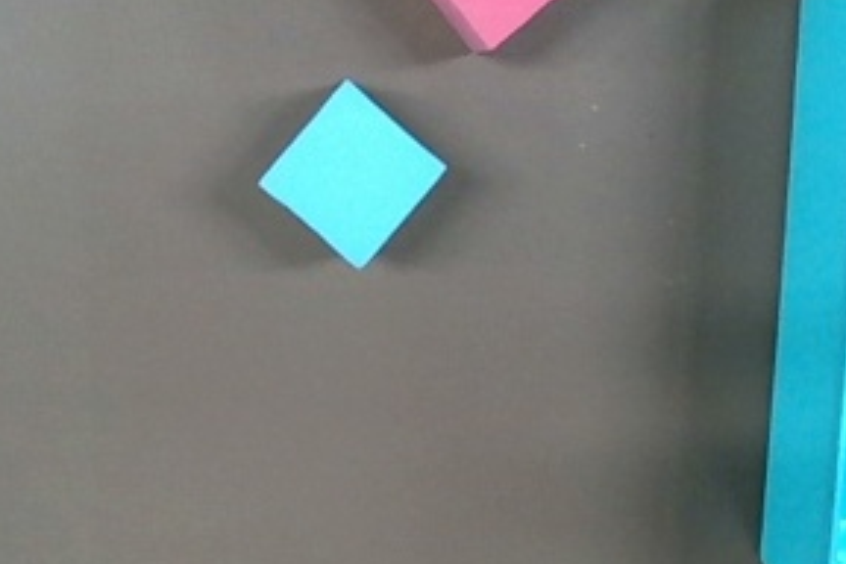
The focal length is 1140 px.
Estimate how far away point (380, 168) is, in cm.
49.1
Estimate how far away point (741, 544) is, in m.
0.585
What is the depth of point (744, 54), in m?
0.547
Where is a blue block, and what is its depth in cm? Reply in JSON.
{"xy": [353, 177], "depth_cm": 49.1}
